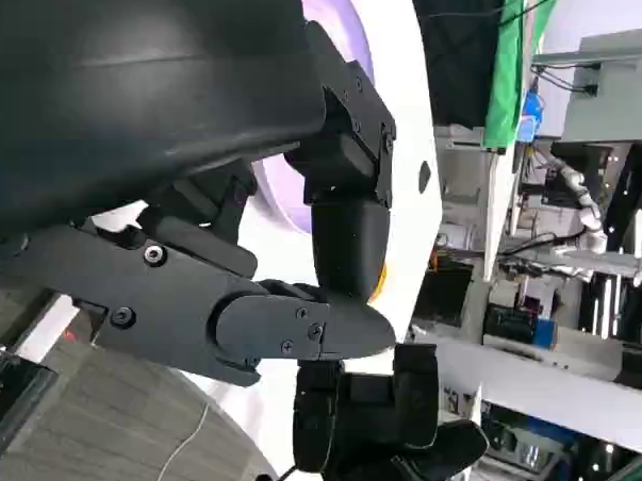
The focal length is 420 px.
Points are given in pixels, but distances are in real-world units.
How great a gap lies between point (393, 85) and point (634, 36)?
134.8 cm

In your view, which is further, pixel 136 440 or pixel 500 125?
pixel 136 440

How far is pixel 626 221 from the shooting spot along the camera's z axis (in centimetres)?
396.5

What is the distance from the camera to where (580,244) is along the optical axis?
207.1 cm

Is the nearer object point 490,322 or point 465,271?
point 465,271

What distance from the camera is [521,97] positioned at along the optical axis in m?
0.931

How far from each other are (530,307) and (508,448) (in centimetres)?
155.7

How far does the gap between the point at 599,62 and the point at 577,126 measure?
271 millimetres

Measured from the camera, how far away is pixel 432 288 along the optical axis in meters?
2.544

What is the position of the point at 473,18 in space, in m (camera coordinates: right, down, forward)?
(0.294, -0.431, 0.799)

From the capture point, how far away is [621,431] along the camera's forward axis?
8.277 feet

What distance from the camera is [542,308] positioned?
4.453 m

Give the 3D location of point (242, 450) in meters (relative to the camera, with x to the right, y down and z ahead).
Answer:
(-0.319, 0.858, 1.698)

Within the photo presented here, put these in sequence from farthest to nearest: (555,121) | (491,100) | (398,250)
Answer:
(555,121), (491,100), (398,250)

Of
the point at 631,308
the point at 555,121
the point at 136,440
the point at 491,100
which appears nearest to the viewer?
the point at 491,100

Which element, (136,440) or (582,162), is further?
(582,162)

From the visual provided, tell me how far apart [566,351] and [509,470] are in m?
1.457

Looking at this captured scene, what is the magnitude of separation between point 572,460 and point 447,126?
367.1cm

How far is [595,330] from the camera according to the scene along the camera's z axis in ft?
13.891

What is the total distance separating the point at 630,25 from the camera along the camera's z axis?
1787mm

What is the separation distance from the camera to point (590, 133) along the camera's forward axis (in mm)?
1223

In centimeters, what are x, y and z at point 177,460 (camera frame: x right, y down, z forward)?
(-46.9, 72.1, 136.6)

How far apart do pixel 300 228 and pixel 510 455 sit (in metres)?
4.162
